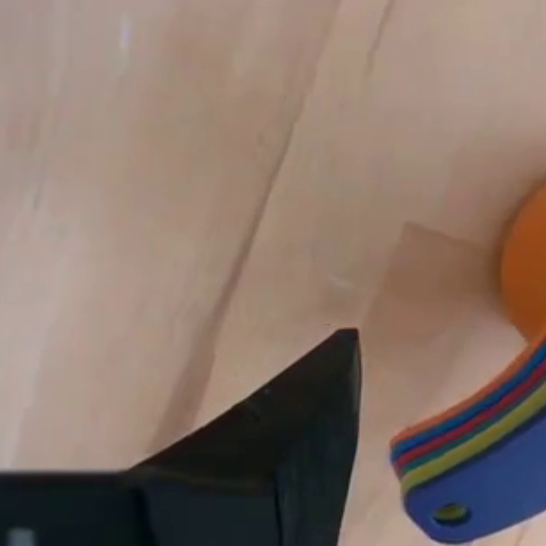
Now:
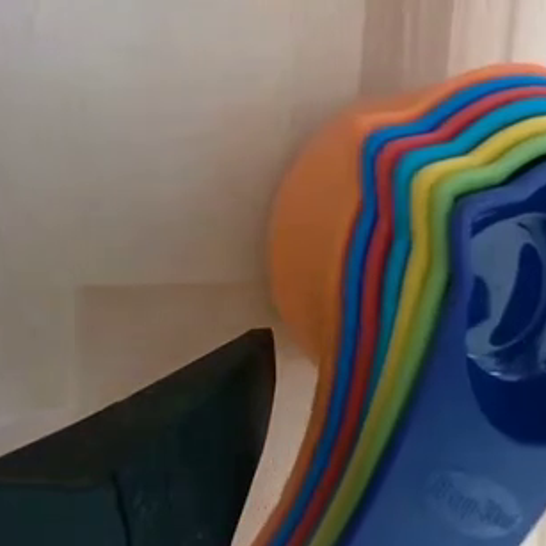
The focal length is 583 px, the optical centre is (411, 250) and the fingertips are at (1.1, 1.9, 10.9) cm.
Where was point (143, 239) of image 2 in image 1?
[449, 204]
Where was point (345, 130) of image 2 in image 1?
out of view
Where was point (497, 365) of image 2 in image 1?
out of view
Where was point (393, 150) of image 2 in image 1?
out of view
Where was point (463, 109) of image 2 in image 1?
out of view
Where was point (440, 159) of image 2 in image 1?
out of view
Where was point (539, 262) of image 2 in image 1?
out of view
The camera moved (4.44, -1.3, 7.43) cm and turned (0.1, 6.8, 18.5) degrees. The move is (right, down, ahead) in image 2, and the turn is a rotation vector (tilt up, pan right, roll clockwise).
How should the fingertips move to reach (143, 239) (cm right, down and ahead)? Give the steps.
Same point in image 1: (449, 204)
Lens distortion: small
Corrected for the turn = (449, 204) rotated by (-0.1, -6.8, -18.5) degrees = (365, 206)
Disparity in x = 365 − 143 = 222 px
Pixels from centre = 365 − 411 = -46 px
Depth = (focal length × move right − pixels from centre × move ahead) / disparity = (583 × 4.44 − (-46) × 7.43) / 222 = (2588.52 − (-341.78)) / 222 = 2930.3 / 222 = 13.2 cm
Right of the camera = (x − centre x) × depth / focal length = (143 − 411) × 13.2 / 583 = -6.1 cm
Down from the camera = (y − centre y) × depth / focal length = (239 − 250) × 13.2 / 583 = -0.2 cm
From the fingertips = (right, down, depth) − fingertips = (-6.1, -0.2, 13.2) − (1.1, 1.9, 10.9) = (-7.2, -2.1, 2.3) cm
Would the fingertips close on that exact spot? no
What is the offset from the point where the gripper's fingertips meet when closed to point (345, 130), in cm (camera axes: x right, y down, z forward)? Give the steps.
Same point in image 1: out of view, so can't triangulate
Depth ≈ 14.3 cm
Right of the camera = (x − centre x) × depth / focal length = (345 − 411) × 14.3 / 583 = -1.6 cm
Down from the camera = (y − centre y) × depth / focal length = (130 − 250) × 14.3 / 583 = -2.9 cm
From the fingertips = (right, down, depth) − fingertips = (-1.6, -2.9, 14.3) − (1.1, 1.9, 10.9) = (-2.7, -4.8, 3.4) cm
Would the fingertips close on that exact spot? no
